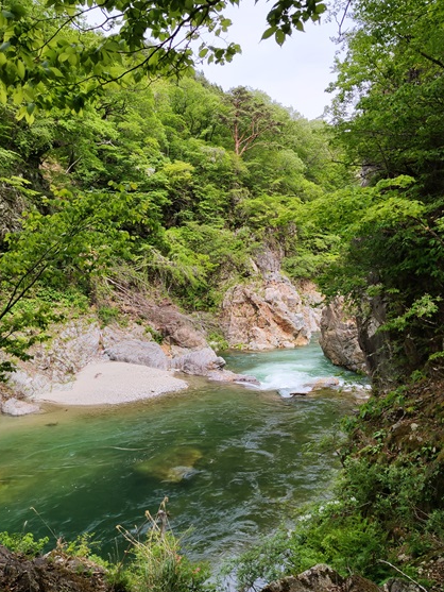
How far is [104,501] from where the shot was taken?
20.1ft

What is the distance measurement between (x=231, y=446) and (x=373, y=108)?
278 inches

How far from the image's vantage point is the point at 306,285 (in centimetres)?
2805

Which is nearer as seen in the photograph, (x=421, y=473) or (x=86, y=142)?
(x=421, y=473)

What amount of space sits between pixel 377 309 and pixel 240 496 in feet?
13.7

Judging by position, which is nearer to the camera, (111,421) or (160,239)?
(111,421)

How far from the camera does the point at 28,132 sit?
1488 centimetres

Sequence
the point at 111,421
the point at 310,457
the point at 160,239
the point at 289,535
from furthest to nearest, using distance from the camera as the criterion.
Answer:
the point at 160,239 → the point at 111,421 → the point at 310,457 → the point at 289,535

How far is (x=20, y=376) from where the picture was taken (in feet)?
37.8

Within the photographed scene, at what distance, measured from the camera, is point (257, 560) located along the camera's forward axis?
3.77 m

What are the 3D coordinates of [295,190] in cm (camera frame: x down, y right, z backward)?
(-781, 547, -2740)

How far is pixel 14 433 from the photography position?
880cm

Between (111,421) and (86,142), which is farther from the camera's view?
(86,142)

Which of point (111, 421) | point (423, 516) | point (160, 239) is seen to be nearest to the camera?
point (423, 516)

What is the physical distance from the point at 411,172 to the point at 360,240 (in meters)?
1.36

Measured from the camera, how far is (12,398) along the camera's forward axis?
10.8 metres

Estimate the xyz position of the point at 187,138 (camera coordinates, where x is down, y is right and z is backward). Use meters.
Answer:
(-11.16, -2.45, -26.15)

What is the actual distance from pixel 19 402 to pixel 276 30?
11.3 m

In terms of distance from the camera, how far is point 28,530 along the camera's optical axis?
5306 millimetres

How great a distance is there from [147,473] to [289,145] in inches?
1129

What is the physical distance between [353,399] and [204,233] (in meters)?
14.8

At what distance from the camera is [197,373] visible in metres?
14.7

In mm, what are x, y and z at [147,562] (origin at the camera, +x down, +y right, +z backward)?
(2247, -632, -3176)
